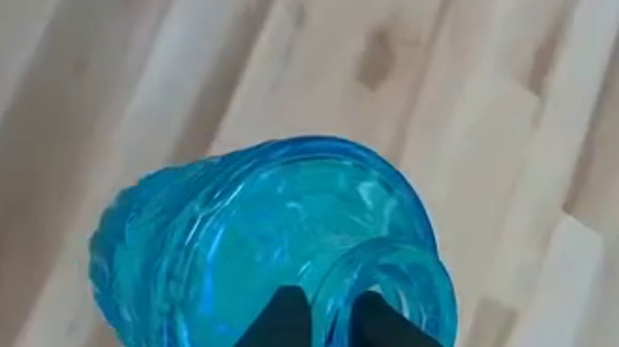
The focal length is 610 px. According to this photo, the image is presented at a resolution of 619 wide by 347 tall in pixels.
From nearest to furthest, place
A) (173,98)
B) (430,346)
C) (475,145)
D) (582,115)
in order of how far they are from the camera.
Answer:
(430,346), (173,98), (475,145), (582,115)

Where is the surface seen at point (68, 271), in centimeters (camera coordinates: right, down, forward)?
(-10.6, 4.3, 26.0)

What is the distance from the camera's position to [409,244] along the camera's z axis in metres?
0.112

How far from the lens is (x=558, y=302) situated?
0.385m

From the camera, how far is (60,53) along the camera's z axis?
0.264m

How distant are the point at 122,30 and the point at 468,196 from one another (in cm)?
20.9

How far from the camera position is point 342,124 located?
32.4 cm

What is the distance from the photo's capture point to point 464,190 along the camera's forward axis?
357mm

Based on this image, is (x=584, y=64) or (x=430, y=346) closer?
(x=430, y=346)

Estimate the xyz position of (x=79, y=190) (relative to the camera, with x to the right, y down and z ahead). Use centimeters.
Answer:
(-10.2, 0.8, 26.4)

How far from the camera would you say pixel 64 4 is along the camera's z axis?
266mm

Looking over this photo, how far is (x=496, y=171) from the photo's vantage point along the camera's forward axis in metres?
0.368

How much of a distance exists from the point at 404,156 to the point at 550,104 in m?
0.115

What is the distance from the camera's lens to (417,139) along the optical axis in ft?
1.129

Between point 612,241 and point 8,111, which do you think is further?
point 612,241

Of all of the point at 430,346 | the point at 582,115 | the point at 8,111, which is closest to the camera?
the point at 430,346

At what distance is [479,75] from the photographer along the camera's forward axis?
366 millimetres

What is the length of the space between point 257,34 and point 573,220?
0.766 feet

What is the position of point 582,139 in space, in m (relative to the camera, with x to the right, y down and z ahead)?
(0.175, -0.021, 0.400)

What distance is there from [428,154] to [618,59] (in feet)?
0.553

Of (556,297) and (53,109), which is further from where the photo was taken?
(556,297)

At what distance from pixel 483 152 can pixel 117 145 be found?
0.210m

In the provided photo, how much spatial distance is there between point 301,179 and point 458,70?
0.267 meters
